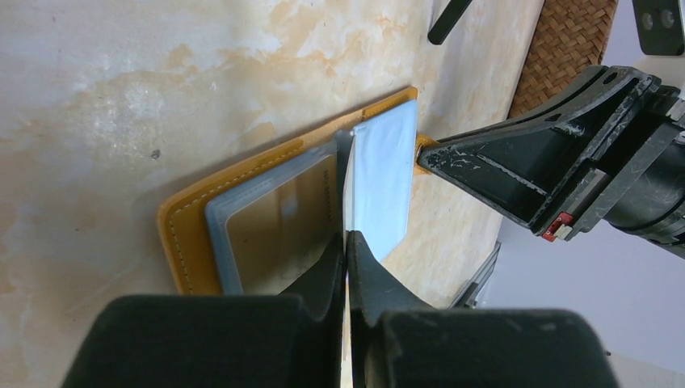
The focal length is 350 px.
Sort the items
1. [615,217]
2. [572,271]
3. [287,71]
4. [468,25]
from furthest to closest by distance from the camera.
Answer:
[572,271] > [468,25] > [615,217] > [287,71]

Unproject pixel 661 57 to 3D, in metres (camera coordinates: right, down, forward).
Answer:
(0.185, -0.080, 0.204)

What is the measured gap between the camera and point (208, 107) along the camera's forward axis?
0.100 meters

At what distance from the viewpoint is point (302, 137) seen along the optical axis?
0.439 feet

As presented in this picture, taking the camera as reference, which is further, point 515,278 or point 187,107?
point 515,278

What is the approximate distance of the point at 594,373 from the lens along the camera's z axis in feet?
0.098

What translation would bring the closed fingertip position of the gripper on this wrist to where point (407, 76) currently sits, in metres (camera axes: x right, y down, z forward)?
(0.033, -0.085, 0.047)

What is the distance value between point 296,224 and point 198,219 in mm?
39

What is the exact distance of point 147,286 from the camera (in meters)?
0.100

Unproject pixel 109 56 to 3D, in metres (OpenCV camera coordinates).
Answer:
(-0.053, -0.030, 0.077)

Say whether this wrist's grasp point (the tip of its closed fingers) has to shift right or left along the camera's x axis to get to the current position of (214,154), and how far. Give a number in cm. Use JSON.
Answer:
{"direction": "left", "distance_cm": 4.1}

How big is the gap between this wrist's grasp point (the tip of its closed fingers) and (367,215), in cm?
3.8

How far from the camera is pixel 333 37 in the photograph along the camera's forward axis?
13.6 centimetres

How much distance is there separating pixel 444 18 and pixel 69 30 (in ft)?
0.583

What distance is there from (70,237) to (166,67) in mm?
47

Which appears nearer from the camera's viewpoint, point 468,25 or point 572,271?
point 468,25

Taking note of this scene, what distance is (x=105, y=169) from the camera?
82mm

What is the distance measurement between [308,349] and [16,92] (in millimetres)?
74

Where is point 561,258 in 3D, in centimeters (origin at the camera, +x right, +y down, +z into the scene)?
(44.7, 13.4, 72.5)

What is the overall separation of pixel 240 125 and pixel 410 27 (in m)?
0.119

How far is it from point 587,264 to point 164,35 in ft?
2.728

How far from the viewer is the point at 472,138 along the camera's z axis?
21.6 cm

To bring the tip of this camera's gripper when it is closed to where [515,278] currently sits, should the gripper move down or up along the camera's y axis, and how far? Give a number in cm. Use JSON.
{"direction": "down", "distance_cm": 17.2}

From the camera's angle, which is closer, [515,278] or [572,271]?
[572,271]

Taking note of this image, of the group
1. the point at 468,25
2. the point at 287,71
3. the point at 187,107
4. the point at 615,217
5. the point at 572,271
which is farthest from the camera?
the point at 572,271

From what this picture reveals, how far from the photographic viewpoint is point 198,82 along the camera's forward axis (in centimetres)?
9.5

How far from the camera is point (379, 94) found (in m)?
0.176
